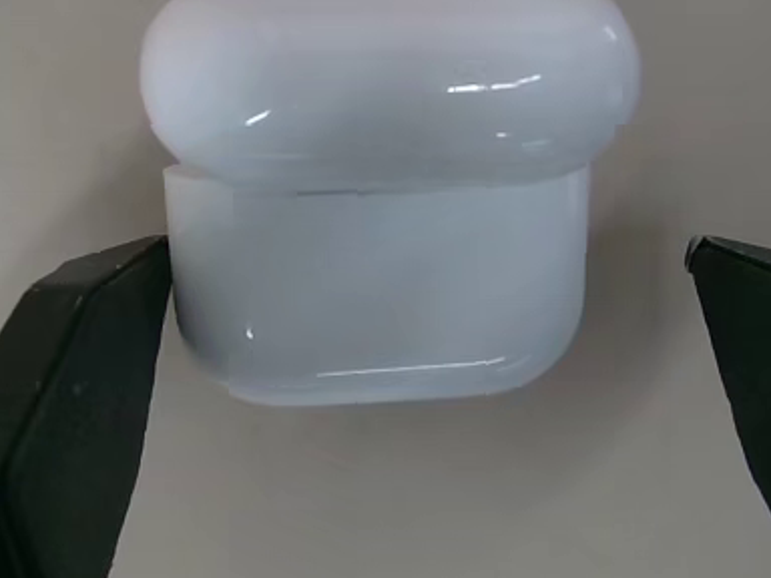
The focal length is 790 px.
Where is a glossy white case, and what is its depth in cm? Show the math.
Location: (390, 191)
Opposite edges: (165, 191), (589, 191)
Size in the image = 589 - 165 = 424 px
Physical size ≈ 4.6 cm
Depth = focal length · physical size / size in the image = 790 · 4.6 / 424 = 8.6 cm
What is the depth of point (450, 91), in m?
0.072
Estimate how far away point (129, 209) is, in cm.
10.3
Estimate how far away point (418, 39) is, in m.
0.072
